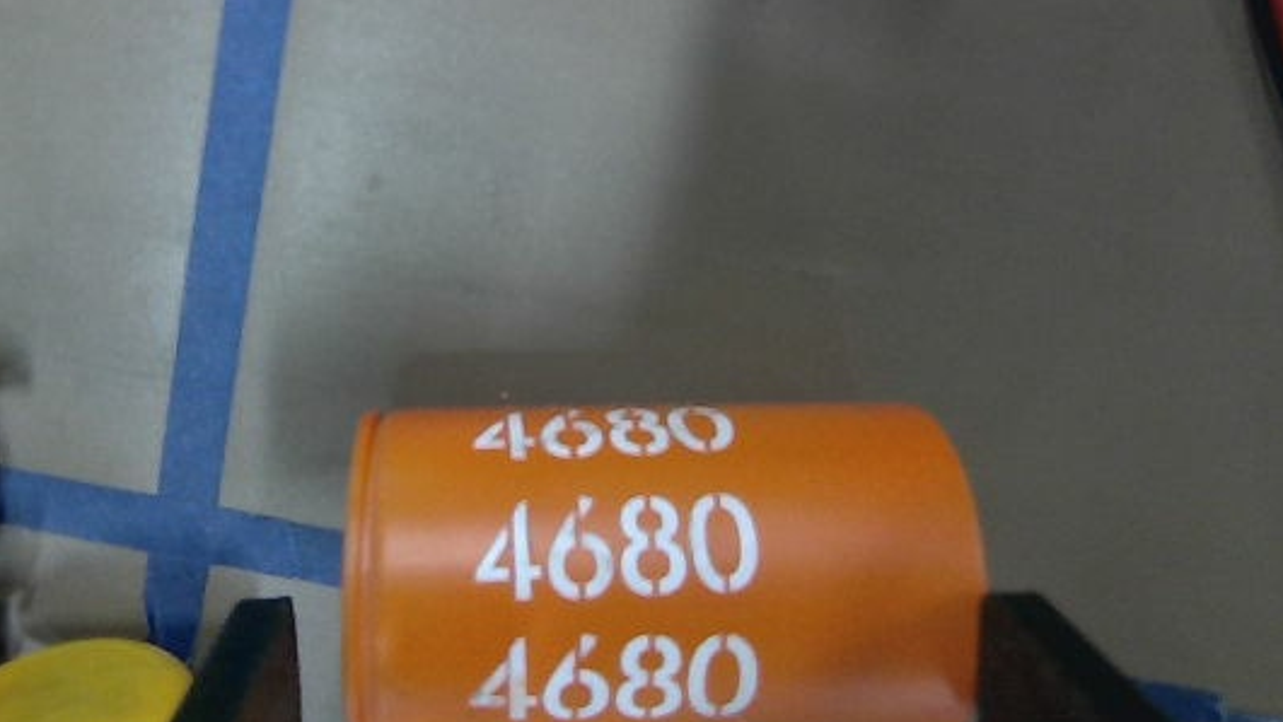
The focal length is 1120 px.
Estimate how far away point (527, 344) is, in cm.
17.9
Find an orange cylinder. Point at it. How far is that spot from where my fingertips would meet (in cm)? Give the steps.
Where the fingertips would meet: pixel (627, 618), depth ≈ 16.0 cm
Orange cylinder: pixel (595, 580), depth ≈ 13.5 cm
Forward = object depth - fingertip depth = 13.5 - 16.0 = -2.5 cm
Right of the fingertips ≈ -0.6 cm
Down from the fingertips ≈ -1.3 cm
Distance = √(forward² + right² + down²) = √((-2.5)² + (-0.6)² + (-1.3)²) = 2.9 cm
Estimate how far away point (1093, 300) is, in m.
0.178
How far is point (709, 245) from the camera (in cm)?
17.7
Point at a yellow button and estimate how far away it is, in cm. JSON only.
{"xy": [80, 696], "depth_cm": 16.9}
